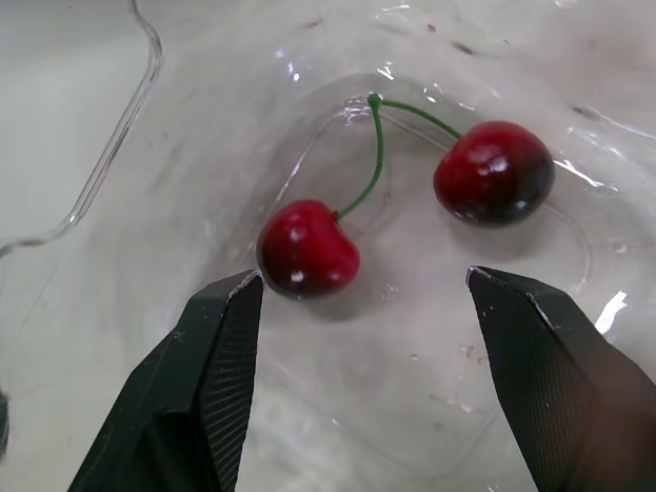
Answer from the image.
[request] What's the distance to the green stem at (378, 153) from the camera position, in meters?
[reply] Roughly 0.137 m from the viewpoint.
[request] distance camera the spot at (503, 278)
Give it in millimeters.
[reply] The camera is 94 mm from the spot at (503, 278).
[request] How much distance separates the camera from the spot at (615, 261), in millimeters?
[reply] Roughly 121 mm from the viewpoint.
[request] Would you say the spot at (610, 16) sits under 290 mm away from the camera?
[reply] yep
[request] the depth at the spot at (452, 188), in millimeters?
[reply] Its depth is about 126 mm.
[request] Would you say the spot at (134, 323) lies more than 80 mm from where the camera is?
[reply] yep
